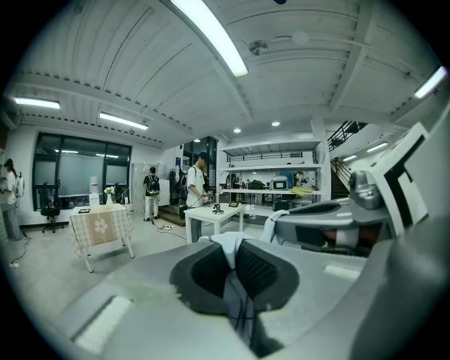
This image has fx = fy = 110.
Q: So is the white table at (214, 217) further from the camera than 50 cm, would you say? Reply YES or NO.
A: YES
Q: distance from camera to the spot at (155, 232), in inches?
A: The depth is 79.1 in.
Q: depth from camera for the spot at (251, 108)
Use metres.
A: Roughly 2.054 m from the viewpoint.
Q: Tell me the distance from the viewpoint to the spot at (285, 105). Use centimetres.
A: It's roughly 181.8 cm from the lens.
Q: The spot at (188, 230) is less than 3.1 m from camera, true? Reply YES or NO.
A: YES
